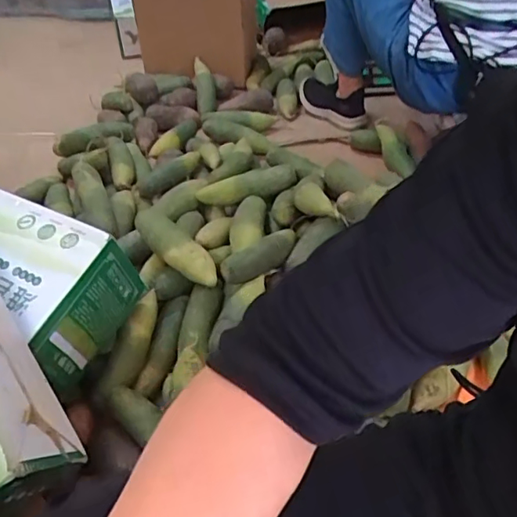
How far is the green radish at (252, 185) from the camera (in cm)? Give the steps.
Edge pixels: (195, 196), (296, 177)
Physical size ≈ 20.7 cm
Size in pixels = sqrt((296 - 195)^2 + (196 - 177)^2) = 103 px
Focal length ≈ 540 px
Depth = focal length * physical size / size in pixels = 540 * 20.7 / 103 = 108.5 cm
